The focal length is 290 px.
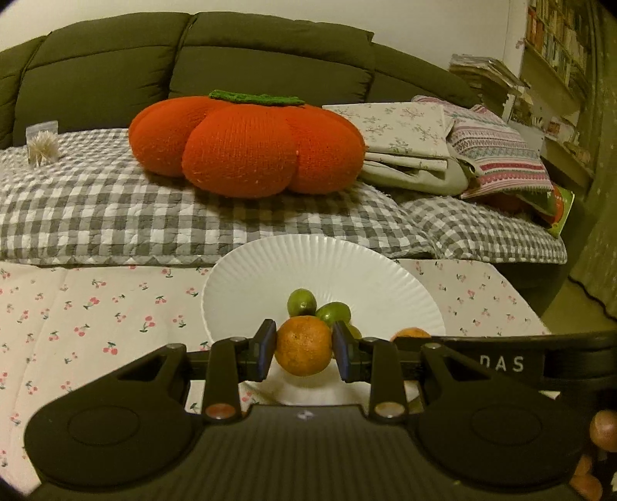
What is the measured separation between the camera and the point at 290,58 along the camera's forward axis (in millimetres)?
674

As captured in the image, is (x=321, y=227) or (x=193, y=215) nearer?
(x=193, y=215)

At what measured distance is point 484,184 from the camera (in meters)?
0.516

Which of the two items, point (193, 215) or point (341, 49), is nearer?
point (193, 215)

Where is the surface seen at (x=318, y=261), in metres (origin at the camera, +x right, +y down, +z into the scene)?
(0.015, 0.002, 0.310)

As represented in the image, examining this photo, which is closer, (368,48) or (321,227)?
(321,227)

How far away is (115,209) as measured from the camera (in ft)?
0.895

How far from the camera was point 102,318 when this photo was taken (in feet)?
0.701

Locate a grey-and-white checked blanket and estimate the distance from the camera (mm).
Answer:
(115, 215), 271 mm

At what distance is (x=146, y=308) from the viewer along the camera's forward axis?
234 millimetres

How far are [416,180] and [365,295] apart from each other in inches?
12.97

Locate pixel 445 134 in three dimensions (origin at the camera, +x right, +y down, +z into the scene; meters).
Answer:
(0.316, -0.282, 0.548)

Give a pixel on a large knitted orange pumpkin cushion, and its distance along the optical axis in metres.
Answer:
(246, 146), 0.281 metres

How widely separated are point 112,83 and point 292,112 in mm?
636

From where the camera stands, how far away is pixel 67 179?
0.276 m

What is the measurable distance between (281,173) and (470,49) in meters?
1.392

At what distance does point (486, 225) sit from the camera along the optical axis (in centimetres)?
47.9

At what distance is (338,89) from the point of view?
2.364ft

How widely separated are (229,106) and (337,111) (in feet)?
1.369
